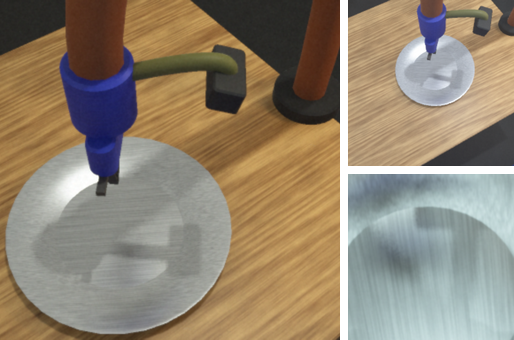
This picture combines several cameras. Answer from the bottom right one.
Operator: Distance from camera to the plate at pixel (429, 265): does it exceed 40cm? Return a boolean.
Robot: False
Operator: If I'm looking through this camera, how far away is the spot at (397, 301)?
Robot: Looks like 22.6cm.
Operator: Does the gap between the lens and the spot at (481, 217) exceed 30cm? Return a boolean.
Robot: False
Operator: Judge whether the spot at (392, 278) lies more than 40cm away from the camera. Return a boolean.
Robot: False
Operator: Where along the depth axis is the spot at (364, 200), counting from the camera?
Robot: That's 20.0cm.
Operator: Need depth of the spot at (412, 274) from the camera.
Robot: Its depth is about 22.1cm.
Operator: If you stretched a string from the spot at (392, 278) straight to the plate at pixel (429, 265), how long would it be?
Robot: I get 2.8cm.
